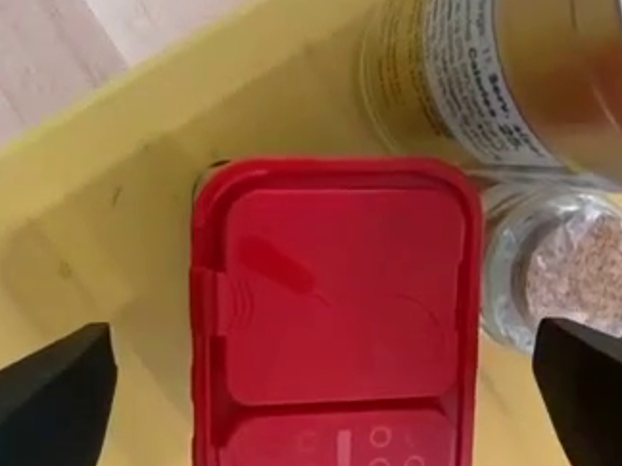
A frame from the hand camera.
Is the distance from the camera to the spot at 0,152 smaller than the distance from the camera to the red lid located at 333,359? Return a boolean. False
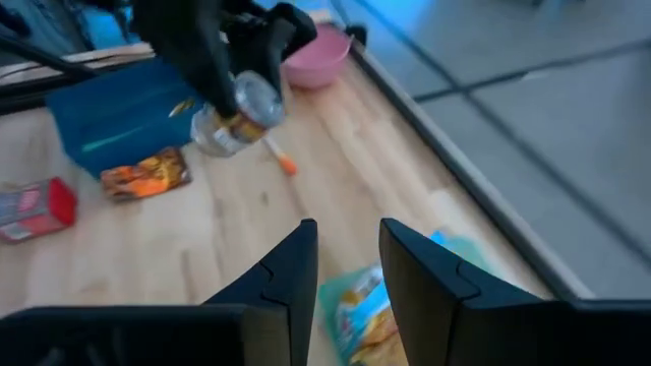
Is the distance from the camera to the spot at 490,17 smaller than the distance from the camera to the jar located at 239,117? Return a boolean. False
